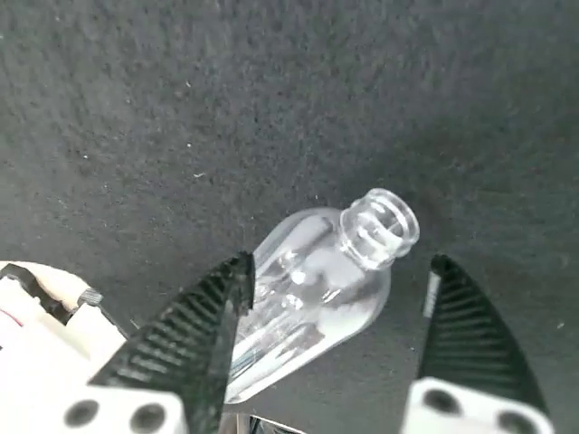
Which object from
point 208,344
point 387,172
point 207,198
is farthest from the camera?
point 207,198

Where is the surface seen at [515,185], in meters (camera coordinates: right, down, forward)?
(0.064, -0.008, 0.114)

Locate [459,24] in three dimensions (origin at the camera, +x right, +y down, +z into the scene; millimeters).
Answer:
(40, -44, 95)

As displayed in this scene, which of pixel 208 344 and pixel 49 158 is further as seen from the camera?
pixel 49 158

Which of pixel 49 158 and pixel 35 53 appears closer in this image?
pixel 35 53

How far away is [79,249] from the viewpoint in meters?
0.197

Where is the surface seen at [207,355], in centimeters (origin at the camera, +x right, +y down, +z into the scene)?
(-1.7, 3.1, 8.9)

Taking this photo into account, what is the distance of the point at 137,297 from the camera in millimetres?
207

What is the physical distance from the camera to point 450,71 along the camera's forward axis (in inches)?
4.01

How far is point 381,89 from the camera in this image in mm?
110

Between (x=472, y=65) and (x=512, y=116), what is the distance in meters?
0.017

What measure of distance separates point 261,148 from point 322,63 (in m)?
0.034

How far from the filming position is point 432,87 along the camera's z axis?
10.5cm

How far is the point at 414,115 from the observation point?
0.364 ft

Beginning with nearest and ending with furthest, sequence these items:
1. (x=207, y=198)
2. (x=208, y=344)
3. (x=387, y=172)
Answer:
(x=208, y=344) < (x=387, y=172) < (x=207, y=198)

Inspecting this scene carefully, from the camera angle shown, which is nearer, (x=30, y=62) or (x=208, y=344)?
(x=208, y=344)

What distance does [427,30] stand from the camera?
3.86 inches

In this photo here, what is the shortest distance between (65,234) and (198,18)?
0.129 m

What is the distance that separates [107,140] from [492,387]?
141mm

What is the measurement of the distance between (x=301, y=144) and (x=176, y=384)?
0.250 feet

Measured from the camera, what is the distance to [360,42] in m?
0.104

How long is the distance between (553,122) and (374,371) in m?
0.127

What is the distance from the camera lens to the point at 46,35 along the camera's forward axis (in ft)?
0.433
